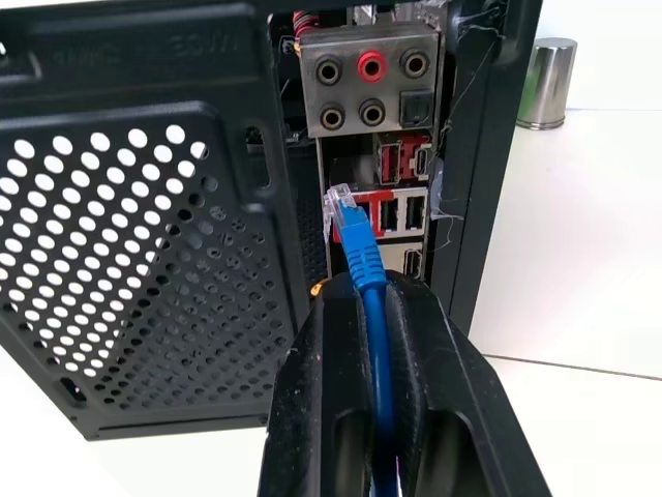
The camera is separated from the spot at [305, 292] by 15.7 centimetres.
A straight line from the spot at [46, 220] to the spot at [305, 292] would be 9.0 centimetres long.
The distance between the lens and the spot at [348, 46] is 10.6 centimetres.
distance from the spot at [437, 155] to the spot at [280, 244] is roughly 5.9 centimetres
